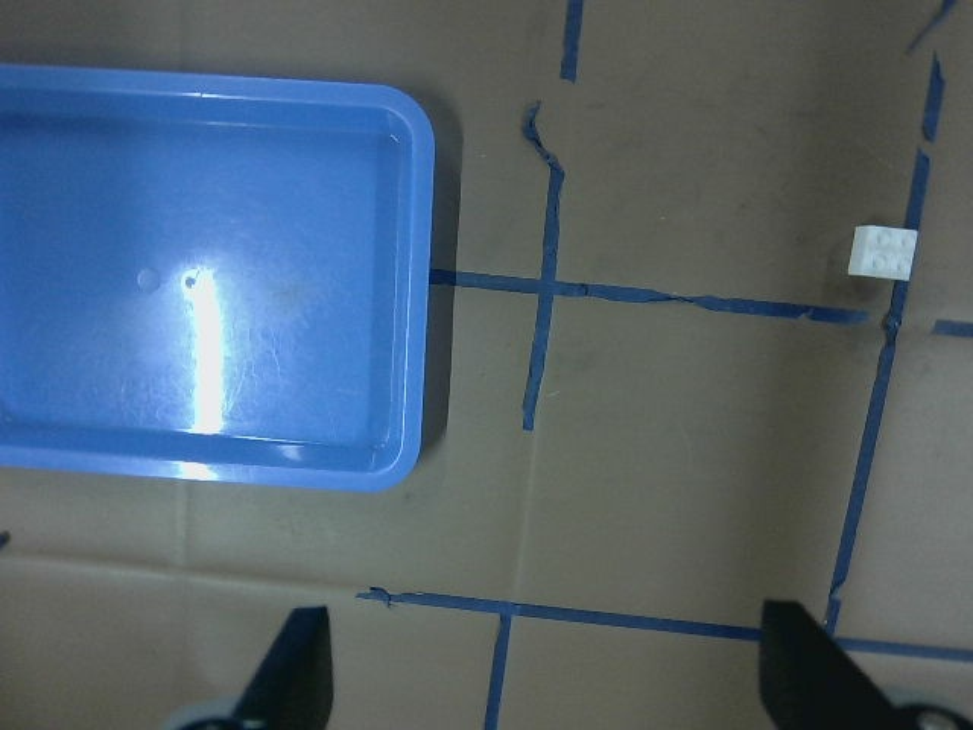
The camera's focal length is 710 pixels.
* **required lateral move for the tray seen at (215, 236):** Left.
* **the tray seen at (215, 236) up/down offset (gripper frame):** 109 mm up.
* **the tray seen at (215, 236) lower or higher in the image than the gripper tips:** Higher.
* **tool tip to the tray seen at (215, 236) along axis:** 336 mm.
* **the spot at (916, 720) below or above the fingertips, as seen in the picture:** Below.
